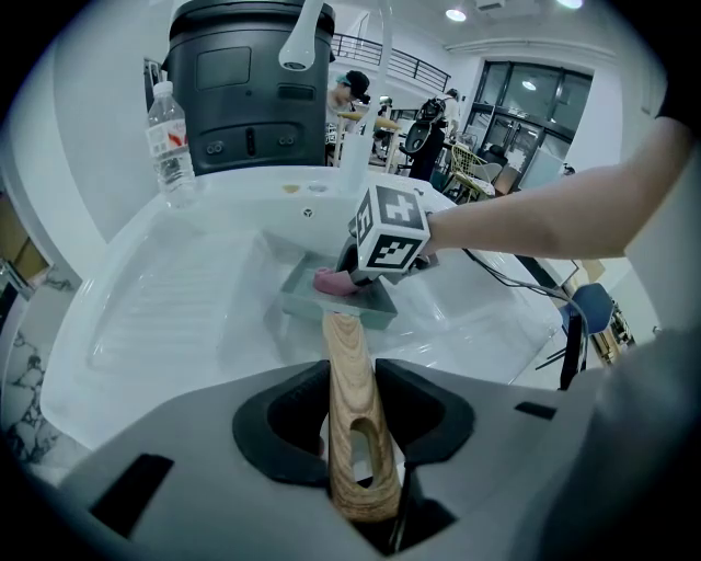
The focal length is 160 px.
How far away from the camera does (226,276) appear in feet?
0.629

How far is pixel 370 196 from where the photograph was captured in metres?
0.164

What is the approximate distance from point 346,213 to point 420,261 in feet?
0.579

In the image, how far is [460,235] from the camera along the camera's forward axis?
0.569ft

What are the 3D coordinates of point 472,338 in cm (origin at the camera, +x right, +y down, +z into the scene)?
(22.8, 11.0, 26.2)

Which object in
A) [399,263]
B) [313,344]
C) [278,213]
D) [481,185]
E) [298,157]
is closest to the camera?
[399,263]

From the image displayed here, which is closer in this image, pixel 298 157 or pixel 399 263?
pixel 399 263

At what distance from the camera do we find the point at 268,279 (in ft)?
0.879

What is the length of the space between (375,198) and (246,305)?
0.199 metres

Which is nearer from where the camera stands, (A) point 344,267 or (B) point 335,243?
(A) point 344,267

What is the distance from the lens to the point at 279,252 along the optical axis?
336mm

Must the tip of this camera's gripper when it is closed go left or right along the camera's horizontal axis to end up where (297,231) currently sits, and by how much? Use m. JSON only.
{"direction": "left", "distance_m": 0.120}

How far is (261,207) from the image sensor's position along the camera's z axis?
0.904 ft

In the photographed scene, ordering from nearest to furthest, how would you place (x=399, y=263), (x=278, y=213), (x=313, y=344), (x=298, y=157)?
1. (x=399, y=263)
2. (x=313, y=344)
3. (x=278, y=213)
4. (x=298, y=157)

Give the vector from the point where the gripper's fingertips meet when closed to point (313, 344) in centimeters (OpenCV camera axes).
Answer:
(-6.6, 4.5, 12.9)

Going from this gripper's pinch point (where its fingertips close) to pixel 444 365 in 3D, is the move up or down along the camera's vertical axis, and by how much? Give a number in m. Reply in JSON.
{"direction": "down", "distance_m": 0.096}

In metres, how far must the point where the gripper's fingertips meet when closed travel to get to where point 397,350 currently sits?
0.185

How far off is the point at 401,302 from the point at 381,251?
0.627ft

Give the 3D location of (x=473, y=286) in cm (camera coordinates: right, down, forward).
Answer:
(24.2, 1.3, 28.5)

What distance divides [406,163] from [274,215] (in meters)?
3.362

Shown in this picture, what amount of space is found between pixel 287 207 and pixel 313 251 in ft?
0.363

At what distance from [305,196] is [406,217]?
0.216 m

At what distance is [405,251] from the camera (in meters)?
0.182

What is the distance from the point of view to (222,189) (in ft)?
0.870

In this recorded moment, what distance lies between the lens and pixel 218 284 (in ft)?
0.589

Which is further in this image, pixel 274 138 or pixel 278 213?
pixel 274 138

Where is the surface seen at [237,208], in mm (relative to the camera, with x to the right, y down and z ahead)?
(-217, -135, 262)
